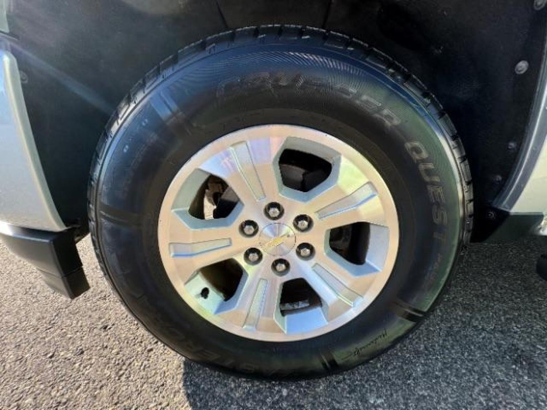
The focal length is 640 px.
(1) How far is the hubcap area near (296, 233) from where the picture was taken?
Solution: Looks like 1.36 m.
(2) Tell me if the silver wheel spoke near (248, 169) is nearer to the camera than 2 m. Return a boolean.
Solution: True
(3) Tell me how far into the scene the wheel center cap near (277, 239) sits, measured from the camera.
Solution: Somewhere near 1.37 m.
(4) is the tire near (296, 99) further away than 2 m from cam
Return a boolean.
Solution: False
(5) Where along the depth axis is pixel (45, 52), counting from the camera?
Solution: It's about 1.35 m away.
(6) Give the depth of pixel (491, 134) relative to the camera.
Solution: Somewhere near 1.40 m.
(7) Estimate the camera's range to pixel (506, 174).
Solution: Around 1.40 m.
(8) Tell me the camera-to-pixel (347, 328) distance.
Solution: 1.44 m or so.
